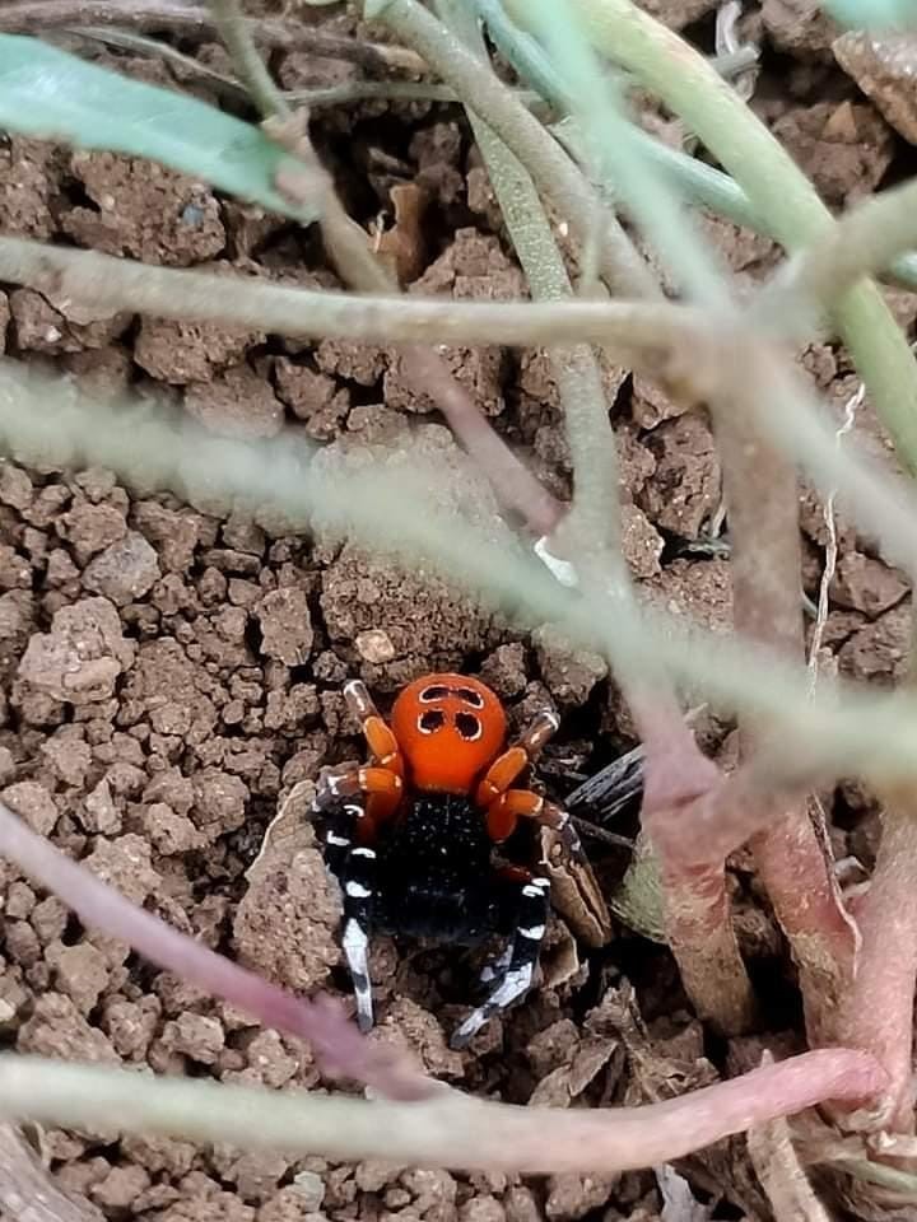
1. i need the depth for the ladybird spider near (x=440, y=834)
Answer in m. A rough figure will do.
0.10 meters.
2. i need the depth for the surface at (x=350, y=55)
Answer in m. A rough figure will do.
0.10 meters.
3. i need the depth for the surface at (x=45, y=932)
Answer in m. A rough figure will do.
0.09 meters.
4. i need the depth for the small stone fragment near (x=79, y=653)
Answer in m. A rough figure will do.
0.09 meters.
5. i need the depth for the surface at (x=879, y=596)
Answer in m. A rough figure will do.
0.10 meters.
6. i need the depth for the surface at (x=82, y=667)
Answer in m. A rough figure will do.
0.09 meters.
